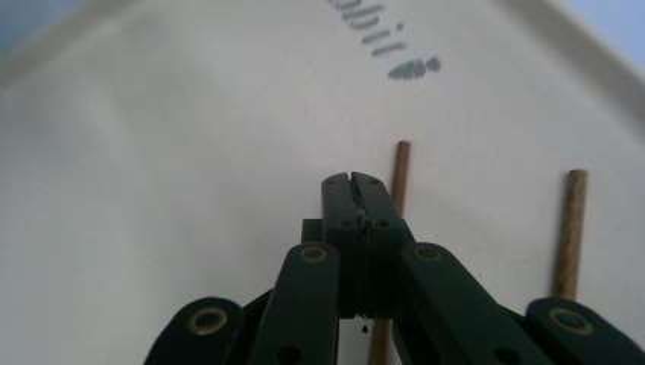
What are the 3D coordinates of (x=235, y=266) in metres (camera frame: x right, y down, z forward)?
(-0.034, 0.033, 0.128)

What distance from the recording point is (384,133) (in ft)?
0.42

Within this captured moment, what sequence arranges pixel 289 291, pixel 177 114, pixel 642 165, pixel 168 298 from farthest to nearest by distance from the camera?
pixel 177 114 > pixel 168 298 > pixel 642 165 > pixel 289 291

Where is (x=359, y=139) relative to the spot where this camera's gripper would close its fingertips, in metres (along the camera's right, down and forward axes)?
(0.006, -0.023, 0.018)

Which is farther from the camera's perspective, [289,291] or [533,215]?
[533,215]

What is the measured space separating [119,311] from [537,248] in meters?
0.16

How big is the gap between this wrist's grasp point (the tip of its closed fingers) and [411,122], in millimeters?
42

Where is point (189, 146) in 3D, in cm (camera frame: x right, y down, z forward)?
(-5.8, -1.6, 14.5)

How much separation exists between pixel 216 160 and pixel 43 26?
0.14 m

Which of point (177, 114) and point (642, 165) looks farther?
point (177, 114)

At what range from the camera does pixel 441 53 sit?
0.13 metres

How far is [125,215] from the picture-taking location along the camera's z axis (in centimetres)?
14.3

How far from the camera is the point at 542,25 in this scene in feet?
0.40

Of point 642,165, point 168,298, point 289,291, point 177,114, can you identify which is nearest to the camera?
point 289,291

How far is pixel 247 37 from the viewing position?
0.15m

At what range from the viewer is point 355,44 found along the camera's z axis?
0.14 metres

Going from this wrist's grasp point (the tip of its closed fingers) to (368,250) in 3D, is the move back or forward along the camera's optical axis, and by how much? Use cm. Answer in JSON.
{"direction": "back", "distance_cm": 3.5}

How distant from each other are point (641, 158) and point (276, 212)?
0.413 feet

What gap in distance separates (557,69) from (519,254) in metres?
0.07

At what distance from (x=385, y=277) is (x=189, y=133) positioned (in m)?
0.11

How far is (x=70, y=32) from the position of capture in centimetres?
17.0

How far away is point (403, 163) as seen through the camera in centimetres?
12.4

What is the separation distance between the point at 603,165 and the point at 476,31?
6.6 centimetres

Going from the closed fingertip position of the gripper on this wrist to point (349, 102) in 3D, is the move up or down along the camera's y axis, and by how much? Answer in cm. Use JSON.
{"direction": "up", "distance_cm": 3.9}

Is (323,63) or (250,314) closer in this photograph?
(250,314)

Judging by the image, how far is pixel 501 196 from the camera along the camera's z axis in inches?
4.49

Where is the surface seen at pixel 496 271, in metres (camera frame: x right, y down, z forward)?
(0.058, 0.030, 0.109)
